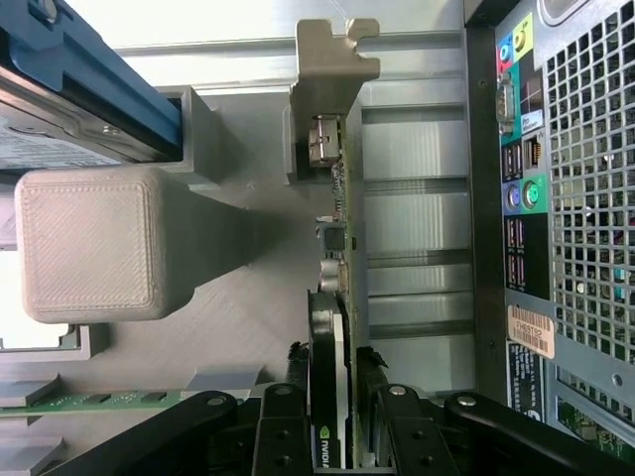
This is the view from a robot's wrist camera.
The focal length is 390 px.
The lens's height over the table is 213 millimeters.
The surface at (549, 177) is 56 millimeters above the table.
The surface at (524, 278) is 36 millimeters above the table.
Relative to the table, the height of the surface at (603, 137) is 86 millimeters.
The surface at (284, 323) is 0 millimeters above the table.
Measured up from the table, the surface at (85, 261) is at 142 millimeters.
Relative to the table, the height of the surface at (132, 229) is 142 millimeters.
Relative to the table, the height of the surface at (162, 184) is 139 millimeters.
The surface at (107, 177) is 142 millimeters above the table.
